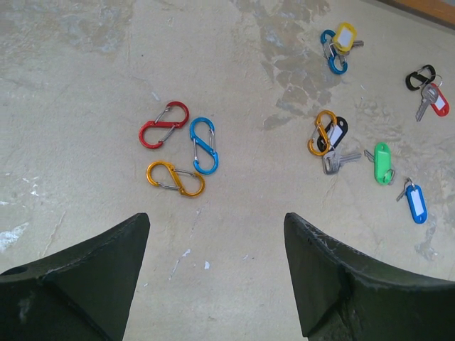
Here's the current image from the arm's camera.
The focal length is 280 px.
Prompt: If you faced the camera, which of your ears, left or right, would be farther from the blue clip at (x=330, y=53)?
Response: right

Prompt: Is the strip of image to the left of the blue clip wider than the strip to its right?
Response: yes

Prompt: Looking through the camera, which side of the red-tagged key at (x=441, y=106) does the blue carabiner at (x=209, y=148) sit on, right or left?
Response: left

Prompt: If a detector's box slid from the blue carabiner at (x=209, y=148) onto the blue tag at (x=414, y=195) by mistake, did it slide left or right?
Response: right

